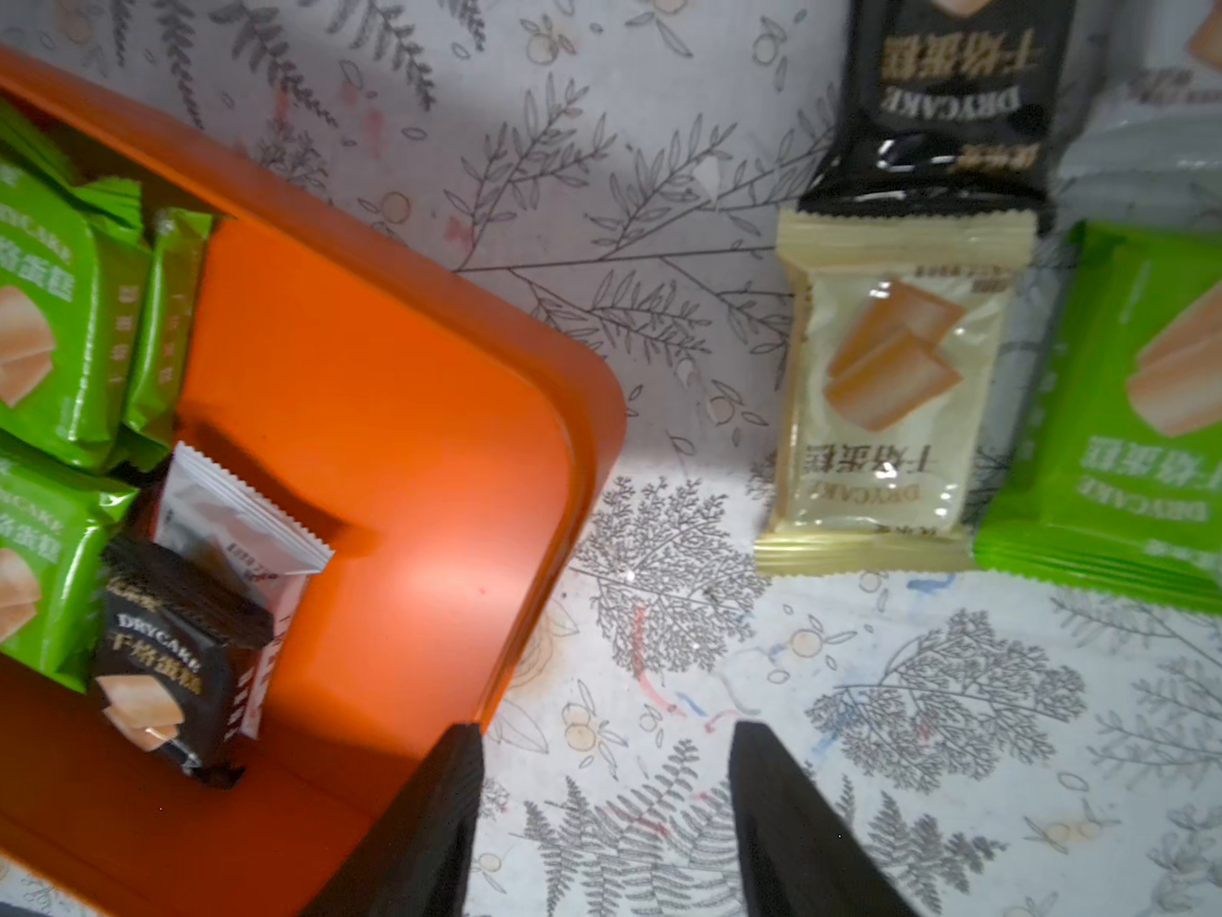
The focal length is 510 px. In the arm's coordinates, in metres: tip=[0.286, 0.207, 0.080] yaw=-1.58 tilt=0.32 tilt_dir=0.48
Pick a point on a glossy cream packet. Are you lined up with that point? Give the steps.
Glossy cream packet: pixel (900, 284)
Spot straight below the gripper: (642, 590)
Error right in the picture ≈ 0.057 m
Error up in the picture ≈ 0.083 m
Picture right, in the arm's axes = (cos(yaw), sin(yaw)) = (cos(-1.58), sin(-1.58)) = (-0.009, -1.000)
Picture up, in the arm's axes = (-sin(yaw), cos(yaw)) = (1.000, -0.009)
Move = error right · picture right + error up · picture up = 0.057 · (-0.009, -1.000) + 0.083 · (1.000, -0.009) = (0.082, -0.058) m
Goal = tip + move = (0.286, 0.207) + (0.082, -0.058) = (0.368, 0.149) m
Distance to move = √(0.082² + (-0.058)²) = 0.100 m
Lined up (within 0.02 m)? 0.100 ≥ 0.02, so no
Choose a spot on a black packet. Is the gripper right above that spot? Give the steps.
Black packet: pixel (942, 144)
Spot straight below the gripper: (642, 590)
Error right in the picture ≈ 0.064 m
Error up in the picture ≈ 0.110 m
Picture right, in the arm's axes = (cos(yaw), sin(yaw)) = (cos(-1.58), sin(-1.58)) = (-0.009, -1.000)
Picture up, in the arm's axes = (-sin(yaw), cos(yaw)) = (1.000, -0.009)
Move = error right · picture right + error up · picture up = 0.064 · (-0.009, -1.000) + 0.110 · (1.000, -0.009) = (0.109, -0.065) m
Goal = tip + move = (0.286, 0.207) + (0.109, -0.065) = (0.395, 0.142) m
Distance to move = √(0.109² + (-0.065)²) = 0.127 m
Lined up (within 0.02 m)? 0.127 ≥ 0.02, so no
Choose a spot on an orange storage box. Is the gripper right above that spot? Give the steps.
Orange storage box: pixel (427, 425)
Spot straight below the gripper: (642, 590)
Error right in the picture ≈ -0.066 m
Error up in the picture ≈ 0.047 m
Picture right, in the arm's axes = (cos(yaw), sin(yaw)) = (cos(-1.58), sin(-1.58)) = (-0.009, -1.000)
Picture up, in the arm's axes = (-sin(yaw), cos(yaw)) = (1.000, -0.009)
Move = error right · picture right + error up · picture up = -0.066 · (-0.009, -1.000) + 0.047 · (1.000, -0.009) = (0.048, 0.066) m
Goal = tip + move = (0.286, 0.207) + (0.048, 0.066) = (0.334, 0.273) m
Distance to move = √(0.048² + 0.066²) = 0.082 m
Lined up (within 0.02 m)? 0.082 ≥ 0.02, so no
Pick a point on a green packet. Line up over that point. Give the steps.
Green packet: pixel (1196, 319)
Spot straight below the gripper: (642, 590)
Error right in the picture ≈ 0.120 m
Error up in the picture ≈ 0.076 m
Picture right, in the arm's axes = (cos(yaw), sin(yaw)) = (cos(-1.58), sin(-1.58)) = (-0.009, -1.000)
Picture up, in the arm's axes = (-sin(yaw), cos(yaw)) = (1.000, -0.009)
Move = error right · picture right + error up · picture up = 0.120 · (-0.009, -1.000) + 0.076 · (1.000, -0.009) = (0.075, -0.121) m
Goal = tip + move = (0.286, 0.207) + (0.075, -0.121) = (0.361, 0.086) m
Distance to move = √(0.075² + (-0.121)²) = 0.142 m
Lined up to begin with (within 0.02 m)? 0.142 ≥ 0.02, so no
